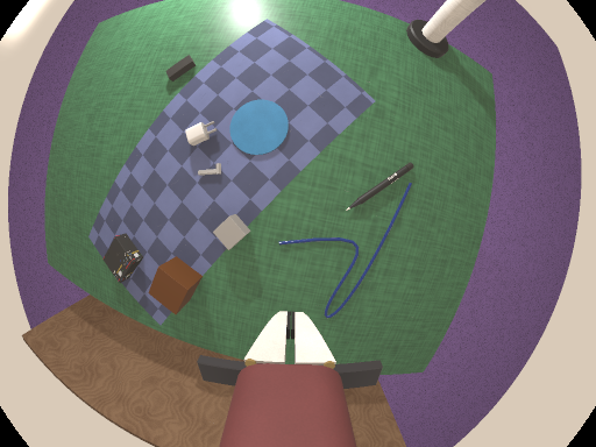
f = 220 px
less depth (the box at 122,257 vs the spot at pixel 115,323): The box at 122,257
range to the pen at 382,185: 29.5 cm
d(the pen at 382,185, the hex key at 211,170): 24.9 cm
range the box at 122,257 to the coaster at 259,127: 31.2 cm
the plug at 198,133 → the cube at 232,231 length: 14.9 cm
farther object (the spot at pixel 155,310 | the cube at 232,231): The spot at pixel 155,310
